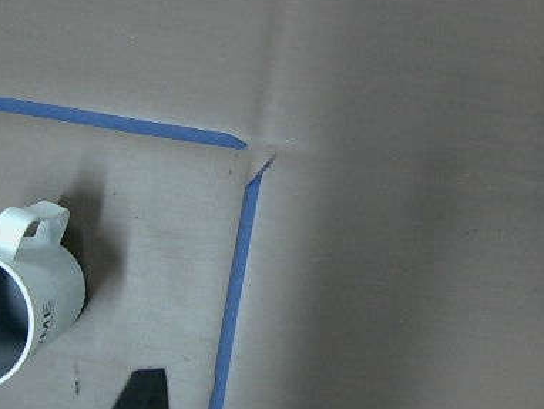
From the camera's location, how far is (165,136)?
0.471 meters

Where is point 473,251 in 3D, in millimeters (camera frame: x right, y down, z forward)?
(143, 33, 464)

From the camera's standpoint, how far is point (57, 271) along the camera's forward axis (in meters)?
0.443

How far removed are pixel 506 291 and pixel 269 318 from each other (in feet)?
0.555

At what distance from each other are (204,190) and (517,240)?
0.225 m

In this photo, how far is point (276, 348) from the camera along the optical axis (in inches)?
18.92

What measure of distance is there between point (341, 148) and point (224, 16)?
0.124 m

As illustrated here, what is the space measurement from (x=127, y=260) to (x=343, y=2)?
239 mm

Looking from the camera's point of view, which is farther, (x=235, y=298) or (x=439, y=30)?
(x=235, y=298)

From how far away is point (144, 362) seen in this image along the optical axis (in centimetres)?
48.9

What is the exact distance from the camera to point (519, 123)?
45.3 cm

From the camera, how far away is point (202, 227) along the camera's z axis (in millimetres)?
476

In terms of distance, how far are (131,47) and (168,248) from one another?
0.475 feet

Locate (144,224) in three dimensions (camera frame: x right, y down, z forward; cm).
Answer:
(-9.1, 1.4, 47.9)

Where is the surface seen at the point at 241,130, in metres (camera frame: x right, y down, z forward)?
(-0.022, -0.052, 0.467)

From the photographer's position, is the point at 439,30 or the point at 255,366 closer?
the point at 439,30

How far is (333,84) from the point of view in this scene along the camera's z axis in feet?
1.506

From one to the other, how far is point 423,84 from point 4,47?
0.297 metres

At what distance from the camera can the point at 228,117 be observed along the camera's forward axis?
466 millimetres

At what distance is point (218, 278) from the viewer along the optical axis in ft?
1.570
